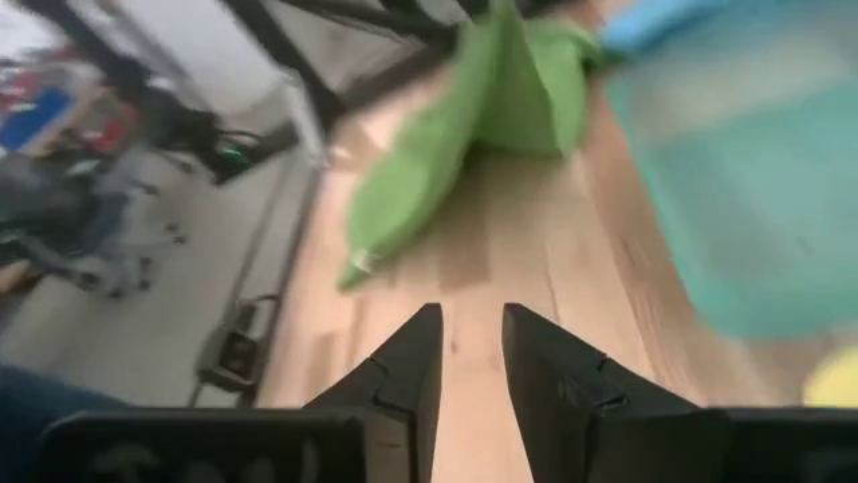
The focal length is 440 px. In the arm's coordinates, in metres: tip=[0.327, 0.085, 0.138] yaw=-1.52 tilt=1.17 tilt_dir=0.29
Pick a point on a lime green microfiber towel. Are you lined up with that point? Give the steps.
Lime green microfiber towel: at (511, 106)
Spot straight below the gripper: (615, 478)
Offset right in the image ≈ 0.004 m
Offset up in the image ≈ 0.250 m
Image right, in the arm's axes = (cos(yaw), sin(yaw)) = (cos(-1.52), sin(-1.52)) = (0.051, -0.999)
Image up, in the arm's axes = (-sin(yaw), cos(yaw)) = (0.999, 0.051)
Move = offset right × image right + offset up × image up = 0.004 × (0.051, -0.999) + 0.250 × (0.999, 0.051) = (0.250, 0.009) m
Goal = tip + move = (0.327, 0.085) + (0.250, 0.009) = (0.577, 0.094) m
Distance to move = √(0.250² + 0.009²) = 0.250 m
Lined up (within 0.02 m)? 0.250 ≥ 0.02, so no
